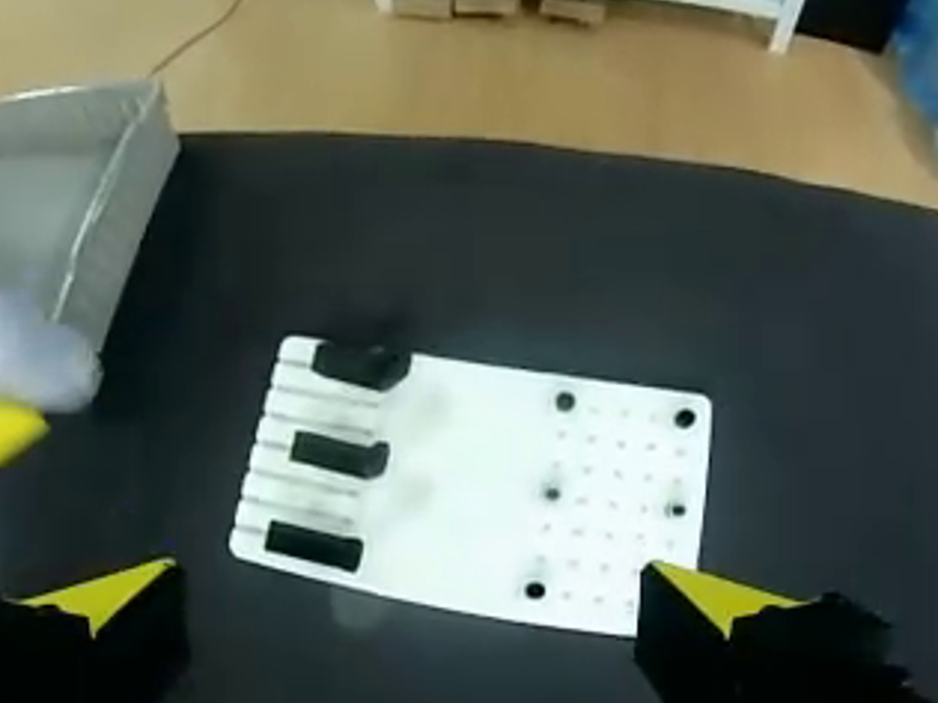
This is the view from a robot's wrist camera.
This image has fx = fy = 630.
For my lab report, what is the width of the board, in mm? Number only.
158
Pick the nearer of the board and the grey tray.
board
